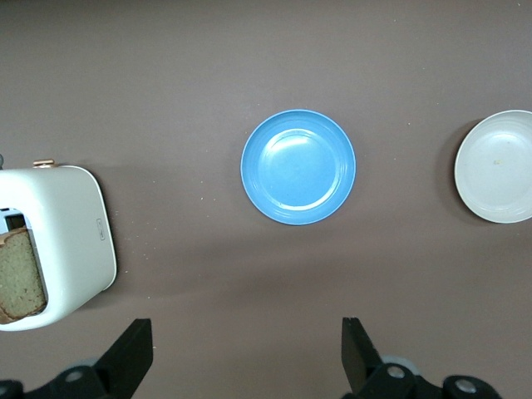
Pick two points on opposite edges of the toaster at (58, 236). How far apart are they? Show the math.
True size ≈ 23.1 cm
Opposite edges: (58, 165), (58, 319)
Size in pixels = 319 - 165 = 154 px
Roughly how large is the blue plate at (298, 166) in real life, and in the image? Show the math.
True size ≈ 19.8 cm
Opposite edges: (298, 110), (298, 224)
Size in pixels = 224 - 110 = 114 px
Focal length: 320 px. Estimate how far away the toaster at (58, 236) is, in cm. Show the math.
Depth = focal length · true size / size in pixels = 320 · 23.1 / 154 = 48.0 cm
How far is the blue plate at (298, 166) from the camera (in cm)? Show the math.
Depth = focal length · true size / size in pixels = 320 · 19.8 / 114 = 55.6 cm
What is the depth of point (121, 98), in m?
0.561
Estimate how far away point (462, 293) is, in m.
0.607
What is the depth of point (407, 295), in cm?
60.7
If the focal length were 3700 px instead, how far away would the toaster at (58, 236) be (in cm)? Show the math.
Depth = focal length · true size / size in pixels = 3700 · 23.1 / 154 = 555.0 cm
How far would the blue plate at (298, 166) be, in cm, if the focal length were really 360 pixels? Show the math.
Depth = focal length · true size / size in pixels = 360 · 19.8 / 114 = 62.5 cm
